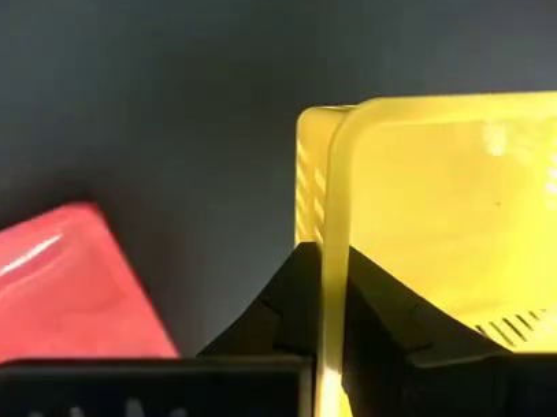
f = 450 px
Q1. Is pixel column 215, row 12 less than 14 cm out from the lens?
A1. No.

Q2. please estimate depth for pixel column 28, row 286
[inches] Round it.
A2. Roughly 8 in.

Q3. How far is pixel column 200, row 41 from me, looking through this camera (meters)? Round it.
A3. Roughly 0.19 m.

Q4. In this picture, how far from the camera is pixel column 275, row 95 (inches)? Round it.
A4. Roughly 8 in.

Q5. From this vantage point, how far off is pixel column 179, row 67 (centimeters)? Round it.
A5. Roughly 19 cm.

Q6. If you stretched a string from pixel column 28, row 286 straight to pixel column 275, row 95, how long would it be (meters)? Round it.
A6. Roughly 0.14 m.

